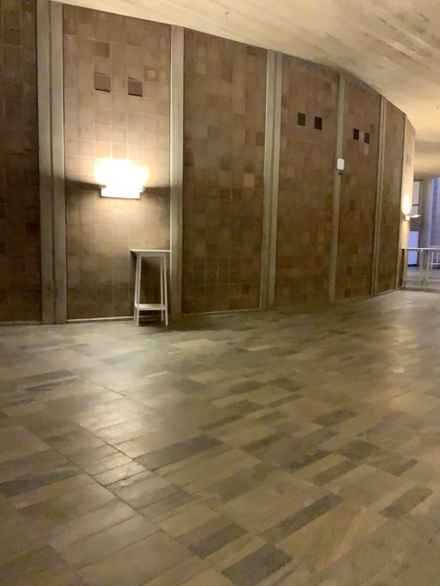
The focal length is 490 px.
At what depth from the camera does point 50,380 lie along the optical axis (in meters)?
4.58

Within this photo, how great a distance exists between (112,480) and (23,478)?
0.51 metres

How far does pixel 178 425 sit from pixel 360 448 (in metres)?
1.28

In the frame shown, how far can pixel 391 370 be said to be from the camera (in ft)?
16.3

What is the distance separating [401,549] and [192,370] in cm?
299

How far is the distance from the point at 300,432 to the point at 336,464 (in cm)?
51

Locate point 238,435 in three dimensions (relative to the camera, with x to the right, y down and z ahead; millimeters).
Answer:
(136, 1050, 3451)

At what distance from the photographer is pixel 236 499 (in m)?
2.60

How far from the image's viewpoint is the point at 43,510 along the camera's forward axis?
247cm

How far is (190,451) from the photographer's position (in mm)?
3180

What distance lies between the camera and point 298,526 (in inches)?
93.2

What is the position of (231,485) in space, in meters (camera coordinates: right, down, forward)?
(0.07, 1.12, 2.74)

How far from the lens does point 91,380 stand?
461 centimetres

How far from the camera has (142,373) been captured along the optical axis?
4855 mm

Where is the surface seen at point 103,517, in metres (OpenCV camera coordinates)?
(-0.57, 1.14, 2.42)

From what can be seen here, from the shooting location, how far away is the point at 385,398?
422cm
